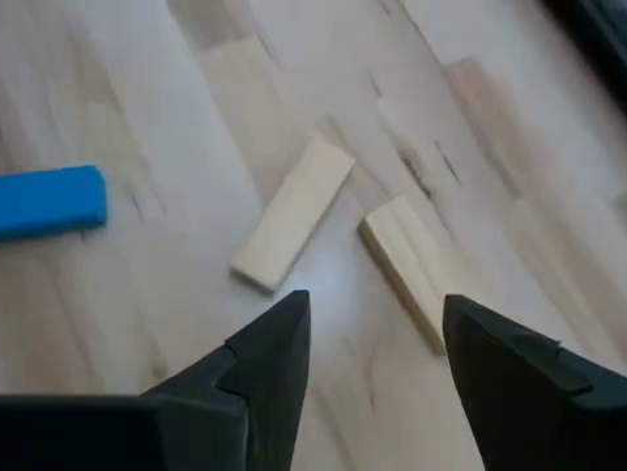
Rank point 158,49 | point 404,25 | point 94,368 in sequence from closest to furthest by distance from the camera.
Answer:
1. point 94,368
2. point 158,49
3. point 404,25

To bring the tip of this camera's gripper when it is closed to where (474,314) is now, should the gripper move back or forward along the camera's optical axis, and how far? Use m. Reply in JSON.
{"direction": "back", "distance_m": 0.019}

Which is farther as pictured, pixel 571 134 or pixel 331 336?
pixel 571 134

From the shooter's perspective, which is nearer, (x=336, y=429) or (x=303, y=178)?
(x=336, y=429)

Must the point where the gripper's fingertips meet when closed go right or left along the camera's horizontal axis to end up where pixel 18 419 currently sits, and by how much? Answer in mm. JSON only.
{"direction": "left", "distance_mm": 42}

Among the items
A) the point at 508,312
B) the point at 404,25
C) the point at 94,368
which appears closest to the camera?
the point at 94,368

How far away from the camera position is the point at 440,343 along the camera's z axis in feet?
0.640

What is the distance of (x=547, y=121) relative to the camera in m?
0.247

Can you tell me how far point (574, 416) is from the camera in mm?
55

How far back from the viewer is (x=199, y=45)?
236 mm

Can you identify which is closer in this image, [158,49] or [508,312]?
[508,312]

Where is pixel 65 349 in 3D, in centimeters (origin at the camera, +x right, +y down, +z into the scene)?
(-10.5, 4.9, 18.6)

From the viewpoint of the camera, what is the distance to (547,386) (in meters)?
0.061

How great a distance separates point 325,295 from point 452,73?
0.504ft

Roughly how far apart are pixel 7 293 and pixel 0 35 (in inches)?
5.27

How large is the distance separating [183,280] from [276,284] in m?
0.043

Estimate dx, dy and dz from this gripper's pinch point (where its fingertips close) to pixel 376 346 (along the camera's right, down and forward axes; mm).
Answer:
(12, 33, 90)

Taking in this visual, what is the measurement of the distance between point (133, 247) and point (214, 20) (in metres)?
0.136

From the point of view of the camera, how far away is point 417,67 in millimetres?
248

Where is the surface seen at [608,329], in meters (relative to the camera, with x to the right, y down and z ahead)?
(0.155, 0.049, 0.212)

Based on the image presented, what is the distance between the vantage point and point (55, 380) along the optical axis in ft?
0.596

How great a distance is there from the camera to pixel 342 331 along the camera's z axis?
0.199m

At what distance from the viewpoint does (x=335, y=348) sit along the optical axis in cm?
19.6

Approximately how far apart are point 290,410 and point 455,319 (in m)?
0.042

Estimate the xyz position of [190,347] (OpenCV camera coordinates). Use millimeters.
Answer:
(-54, 49, 191)

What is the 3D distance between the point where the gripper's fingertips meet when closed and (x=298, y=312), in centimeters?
2.7

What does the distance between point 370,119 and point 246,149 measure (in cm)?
7.0
